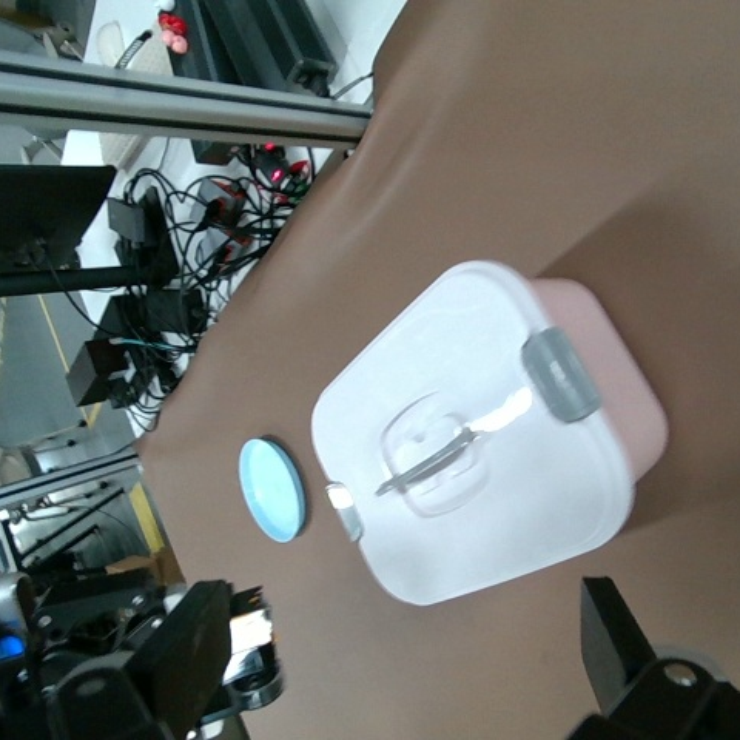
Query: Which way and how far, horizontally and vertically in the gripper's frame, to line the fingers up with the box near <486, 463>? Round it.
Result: right by 5 cm, down by 5 cm
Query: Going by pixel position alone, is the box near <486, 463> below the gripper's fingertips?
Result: no
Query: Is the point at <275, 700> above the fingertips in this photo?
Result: no
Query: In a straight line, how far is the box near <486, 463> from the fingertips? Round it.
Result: ~32 cm
